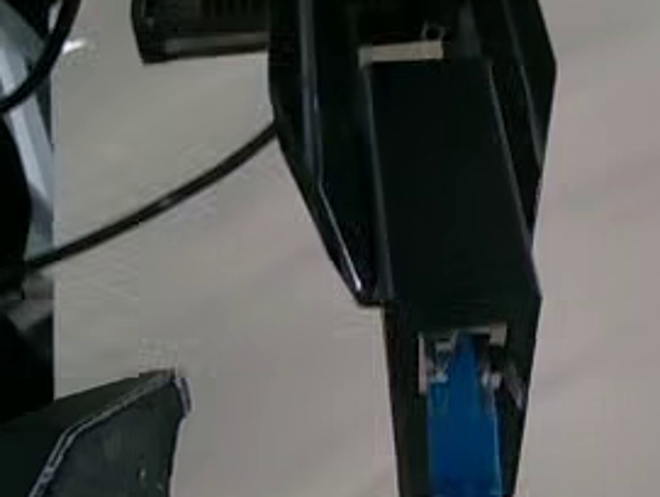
Prompt: Which one is closer to the lens, the spot at pixel [432, 15] or the spot at pixel [18, 447], in this image?
A. the spot at pixel [432, 15] B. the spot at pixel [18, 447]
Response: B. the spot at pixel [18, 447]

Prompt: Can you tell how far the spot at pixel [356, 66] is from the camera?
A. 6.0 in B. 45.5 in C. 23.2 in D. 11.8 in
Response: A. 6.0 in

Prompt: dist the plugged-in connector at [459, 408] to the spot at pixel [18, 447]?
A. 4.4 in B. 2.1 in C. 9.5 in D. 20.3 in
Response: B. 2.1 in

